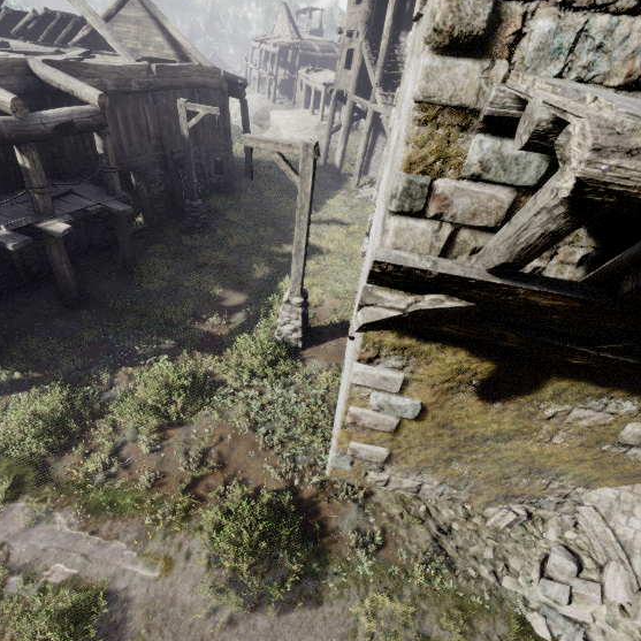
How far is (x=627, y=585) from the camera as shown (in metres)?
5.30

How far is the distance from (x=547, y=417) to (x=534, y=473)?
1.35 m

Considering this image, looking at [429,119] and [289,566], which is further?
[289,566]

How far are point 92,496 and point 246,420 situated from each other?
3.03 metres

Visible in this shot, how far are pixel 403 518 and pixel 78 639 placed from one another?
16.6 ft

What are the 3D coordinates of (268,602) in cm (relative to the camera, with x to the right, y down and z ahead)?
(-74, 402, 503)

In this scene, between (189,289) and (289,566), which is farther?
(189,289)

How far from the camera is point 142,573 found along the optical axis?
208 inches

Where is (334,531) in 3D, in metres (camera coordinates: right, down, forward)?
(0.23, 3.60, 6.12)

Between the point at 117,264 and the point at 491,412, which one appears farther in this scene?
the point at 117,264

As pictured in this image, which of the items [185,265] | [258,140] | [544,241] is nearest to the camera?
[544,241]

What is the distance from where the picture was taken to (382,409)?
5408 mm

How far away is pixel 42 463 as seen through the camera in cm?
673

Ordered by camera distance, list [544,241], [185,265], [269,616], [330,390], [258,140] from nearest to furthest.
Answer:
[544,241], [269,616], [258,140], [330,390], [185,265]

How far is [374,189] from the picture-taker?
69.1 ft

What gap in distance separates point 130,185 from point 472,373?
1811 centimetres

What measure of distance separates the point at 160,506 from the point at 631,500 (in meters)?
7.53

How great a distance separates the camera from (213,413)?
26.3ft

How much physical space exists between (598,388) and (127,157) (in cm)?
1589

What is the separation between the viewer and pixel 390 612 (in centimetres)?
515

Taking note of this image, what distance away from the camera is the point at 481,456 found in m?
5.75

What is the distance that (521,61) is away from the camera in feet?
9.77

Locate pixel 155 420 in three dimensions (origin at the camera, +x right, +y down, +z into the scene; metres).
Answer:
(-3.52, 2.15, 7.68)
